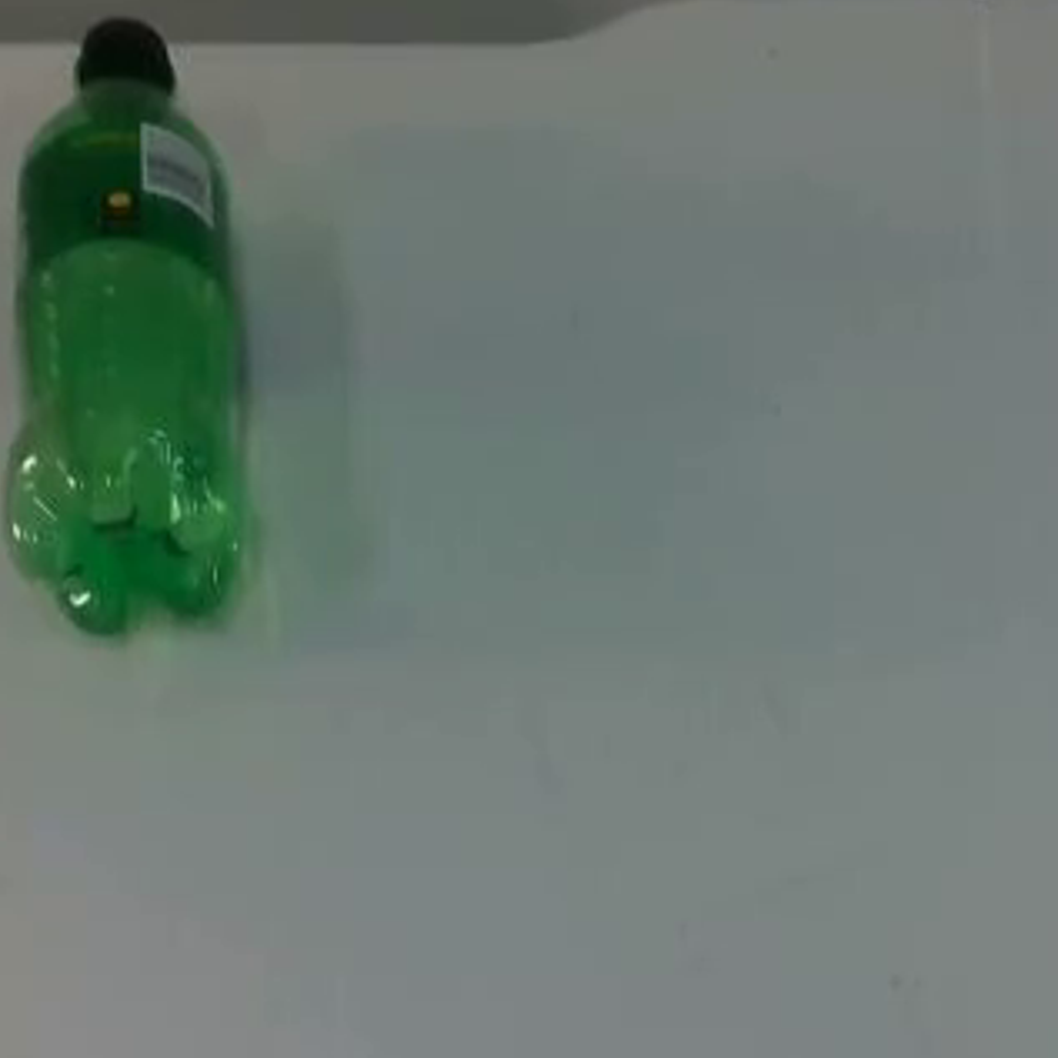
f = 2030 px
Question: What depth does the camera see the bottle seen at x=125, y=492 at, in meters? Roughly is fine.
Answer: 0.51 m.

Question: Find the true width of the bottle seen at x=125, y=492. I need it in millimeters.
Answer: 60 mm.

